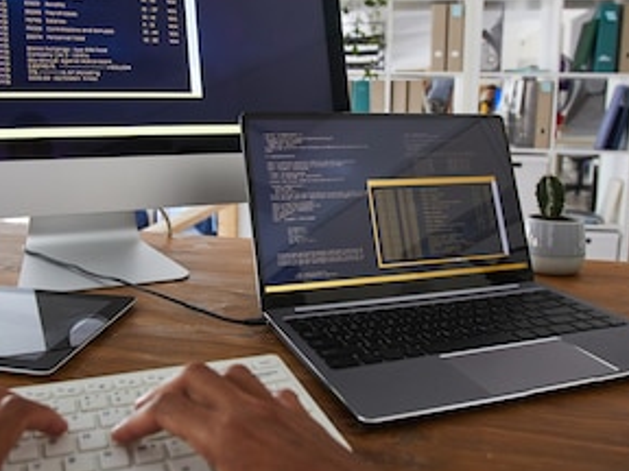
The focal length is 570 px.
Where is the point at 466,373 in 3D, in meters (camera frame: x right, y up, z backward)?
(0.12, -0.11, -0.47)

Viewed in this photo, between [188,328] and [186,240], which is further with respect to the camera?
[186,240]

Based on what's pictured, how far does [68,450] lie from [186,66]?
0.48m

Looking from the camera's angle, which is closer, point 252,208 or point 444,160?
point 252,208

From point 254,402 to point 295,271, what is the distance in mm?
266

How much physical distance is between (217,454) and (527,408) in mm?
256

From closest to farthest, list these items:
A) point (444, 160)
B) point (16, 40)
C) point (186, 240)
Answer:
1. point (16, 40)
2. point (444, 160)
3. point (186, 240)

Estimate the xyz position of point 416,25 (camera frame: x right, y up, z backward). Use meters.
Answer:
(1.36, 2.93, -7.84)

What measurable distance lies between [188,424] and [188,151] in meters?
0.43

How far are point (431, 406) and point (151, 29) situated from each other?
515 mm

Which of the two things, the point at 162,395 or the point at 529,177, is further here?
the point at 529,177

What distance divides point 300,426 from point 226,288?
1.31 feet

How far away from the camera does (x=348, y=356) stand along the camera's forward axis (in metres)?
0.48

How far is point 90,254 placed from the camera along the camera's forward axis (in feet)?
2.48

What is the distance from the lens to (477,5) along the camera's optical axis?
121 inches

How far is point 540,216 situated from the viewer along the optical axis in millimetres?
825

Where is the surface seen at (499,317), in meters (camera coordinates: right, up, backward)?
(0.18, -0.08, -0.59)

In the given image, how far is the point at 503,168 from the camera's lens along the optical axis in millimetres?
732

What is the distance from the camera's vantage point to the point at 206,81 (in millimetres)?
684

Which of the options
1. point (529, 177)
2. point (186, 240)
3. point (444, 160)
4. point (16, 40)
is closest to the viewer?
point (16, 40)

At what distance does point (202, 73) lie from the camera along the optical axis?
2.23 feet

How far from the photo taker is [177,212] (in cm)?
143

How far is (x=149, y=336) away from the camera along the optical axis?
557mm
